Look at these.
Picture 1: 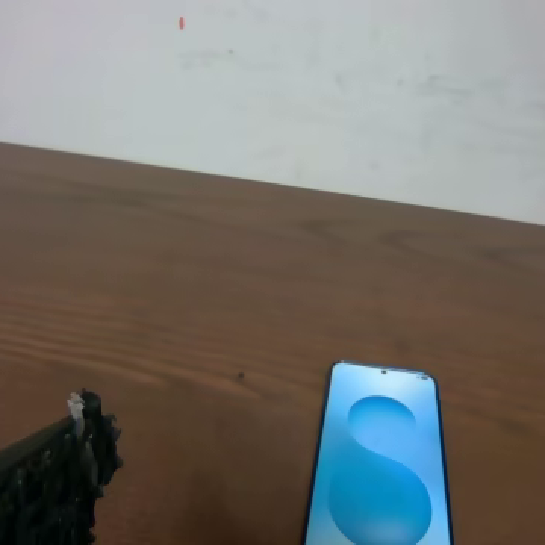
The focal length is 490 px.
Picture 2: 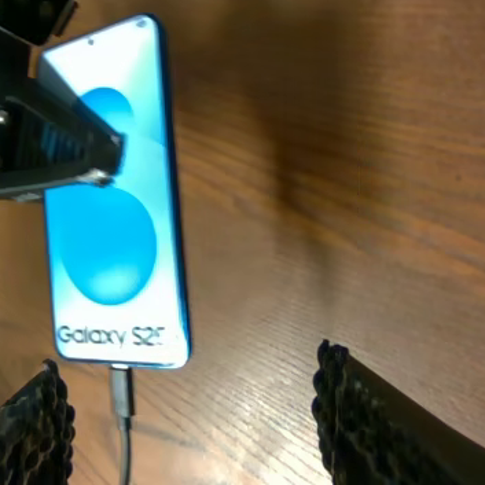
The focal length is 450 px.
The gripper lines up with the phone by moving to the left.
